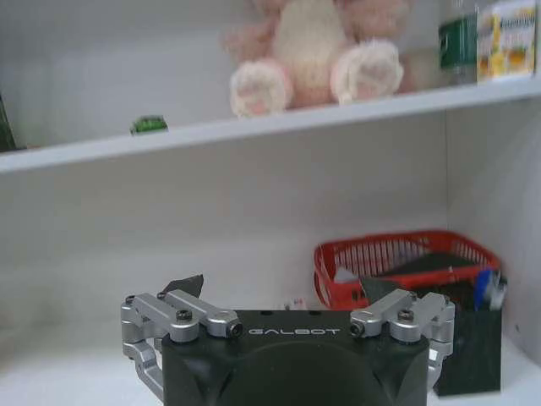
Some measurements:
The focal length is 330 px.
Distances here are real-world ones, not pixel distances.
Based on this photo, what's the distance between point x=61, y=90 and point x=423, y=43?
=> 24.2 inches.
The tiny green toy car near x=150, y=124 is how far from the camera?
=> 16.3 inches.
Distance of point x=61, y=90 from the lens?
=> 22.7 inches.
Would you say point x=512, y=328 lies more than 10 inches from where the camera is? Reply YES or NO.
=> YES.
